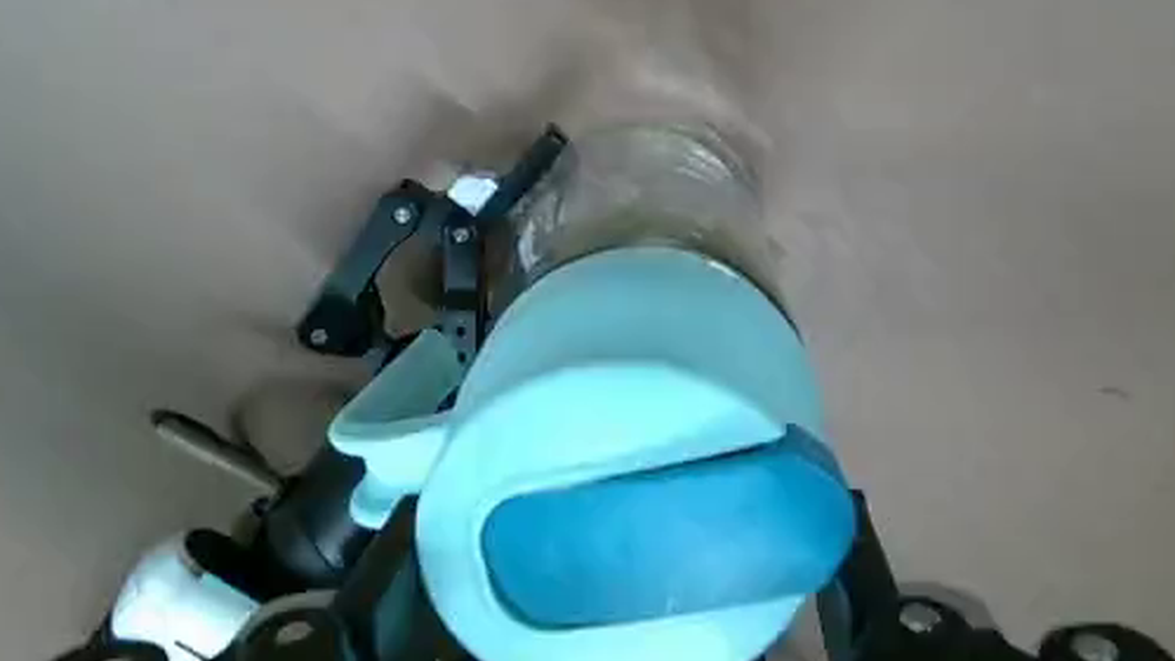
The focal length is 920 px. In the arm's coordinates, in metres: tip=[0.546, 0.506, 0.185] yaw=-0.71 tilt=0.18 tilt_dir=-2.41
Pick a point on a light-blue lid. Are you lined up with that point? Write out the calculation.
Light-blue lid: pixel (639, 422)
Where the gripper would land: (635, 520)
Error right in the picture ~ 0.003 m
Error up in the picture ~ 0.034 m
Picture right, in the arm's axes = (cos(yaw), sin(yaw)) = (cos(-0.71), sin(-0.71)) = (0.758, -0.652)
Picture up, in the arm's axes = (-sin(yaw), cos(yaw)) = (0.652, 0.758)
Move = error right * picture right + error up * picture up = 0.003 * (0.758, -0.652) + 0.034 * (0.652, 0.758) = (0.024, 0.024) m
Target = tip + move = (0.546, 0.506) + (0.024, 0.024) = (0.570, 0.530) m
Distance to move = sqrt(0.024**2 + 0.024**2) = 0.034 m
Lined up (within 0.02 m)? 0.034 >= 0.02, so no
